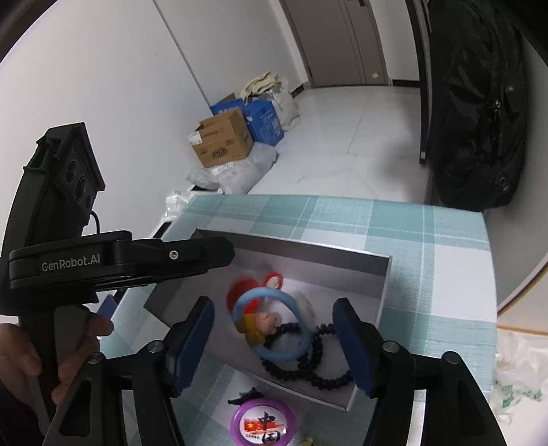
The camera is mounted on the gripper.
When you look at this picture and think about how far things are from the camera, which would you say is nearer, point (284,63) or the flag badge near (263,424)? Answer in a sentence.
The nearer one is the flag badge near (263,424).
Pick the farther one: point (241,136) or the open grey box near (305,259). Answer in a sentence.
My answer is point (241,136).
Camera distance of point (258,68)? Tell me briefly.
About 152.1 cm.
